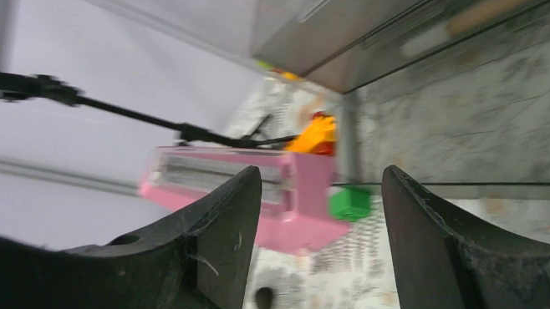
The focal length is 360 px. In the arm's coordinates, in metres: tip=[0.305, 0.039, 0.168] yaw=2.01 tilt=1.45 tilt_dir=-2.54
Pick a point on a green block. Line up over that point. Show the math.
Green block: at (349, 203)
Going straight down, the gripper lands at: (520, 227)
Gap right in the image ≈ -0.142 m
Gap up in the image ≈ 0.046 m
Image right, in the arm's axes = (cos(yaw), sin(yaw)) = (cos(2.01), sin(2.01)) = (-0.425, 0.905)
Image up, in the arm's axes = (-sin(yaw), cos(yaw)) = (-0.905, -0.425)
Move = gap right * image right + gap up * image up = -0.142 * (-0.425, 0.905) + 0.046 * (-0.905, -0.425) = (0.019, -0.148) m
Target = tip + move = (0.305, 0.039) + (0.019, -0.148) = (0.324, -0.109) m
Distance to move = sqrt(0.019^2 + (-0.148)^2) = 0.149 m
Lined up to begin with (within 0.02 m)? 0.149 >= 0.02, so no
